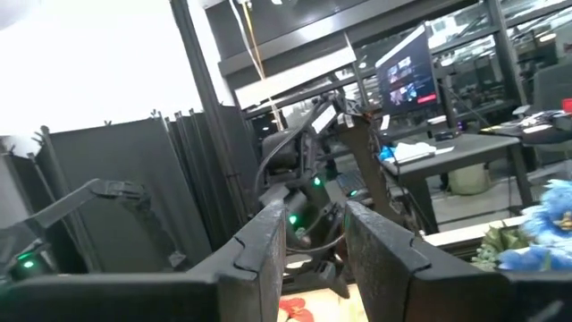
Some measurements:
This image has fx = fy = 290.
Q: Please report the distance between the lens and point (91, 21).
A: 253.0 cm
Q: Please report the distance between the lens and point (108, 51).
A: 258.6 cm
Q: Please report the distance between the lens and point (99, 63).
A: 252.8 cm
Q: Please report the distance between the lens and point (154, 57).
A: 284.1 cm
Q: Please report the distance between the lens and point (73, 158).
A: 200.3 cm
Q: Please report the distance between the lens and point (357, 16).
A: 337.2 cm
